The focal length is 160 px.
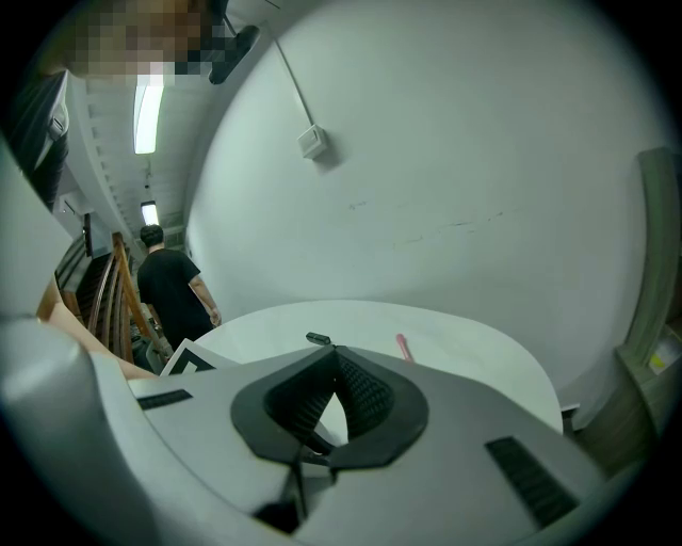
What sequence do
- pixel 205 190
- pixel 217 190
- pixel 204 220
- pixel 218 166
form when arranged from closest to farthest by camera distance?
pixel 218 166
pixel 217 190
pixel 205 190
pixel 204 220

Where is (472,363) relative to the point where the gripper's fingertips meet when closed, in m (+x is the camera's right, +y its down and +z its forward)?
(0.213, 0.093, 0.079)

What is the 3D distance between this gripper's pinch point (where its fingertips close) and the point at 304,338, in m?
0.371

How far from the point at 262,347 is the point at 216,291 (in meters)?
2.027

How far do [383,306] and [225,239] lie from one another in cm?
132.8

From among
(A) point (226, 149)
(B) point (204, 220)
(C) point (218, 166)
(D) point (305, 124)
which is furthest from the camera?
(B) point (204, 220)

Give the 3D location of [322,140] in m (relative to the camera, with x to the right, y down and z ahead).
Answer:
(-0.056, -0.421, 0.444)

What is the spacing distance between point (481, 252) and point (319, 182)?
549mm

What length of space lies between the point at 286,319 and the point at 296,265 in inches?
9.90

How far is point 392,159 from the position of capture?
15.25 inches

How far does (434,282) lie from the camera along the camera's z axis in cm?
42.4

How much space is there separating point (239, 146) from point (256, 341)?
1.066 metres

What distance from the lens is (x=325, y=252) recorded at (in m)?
0.617

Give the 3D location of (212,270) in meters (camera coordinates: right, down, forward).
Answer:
(-1.574, 0.020, 1.700)

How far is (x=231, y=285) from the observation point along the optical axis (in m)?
1.386

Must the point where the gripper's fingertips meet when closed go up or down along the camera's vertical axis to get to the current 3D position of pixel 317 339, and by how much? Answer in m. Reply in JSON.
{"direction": "down", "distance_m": 0.124}

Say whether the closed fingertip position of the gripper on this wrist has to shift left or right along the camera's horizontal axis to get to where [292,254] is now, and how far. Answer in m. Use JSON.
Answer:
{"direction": "left", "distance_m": 0.211}

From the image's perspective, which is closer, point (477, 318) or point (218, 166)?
point (477, 318)

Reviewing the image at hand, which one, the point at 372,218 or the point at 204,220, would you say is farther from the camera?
the point at 204,220

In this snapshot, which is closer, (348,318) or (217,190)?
(348,318)

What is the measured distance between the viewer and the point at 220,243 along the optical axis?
1270 millimetres

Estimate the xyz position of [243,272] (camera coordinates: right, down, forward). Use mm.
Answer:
(-725, 28, 1114)

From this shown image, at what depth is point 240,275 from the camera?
1.180 metres

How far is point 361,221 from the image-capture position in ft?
1.634

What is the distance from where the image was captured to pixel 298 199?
2.004 feet

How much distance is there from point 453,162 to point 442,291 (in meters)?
0.348

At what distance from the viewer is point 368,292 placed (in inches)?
22.12
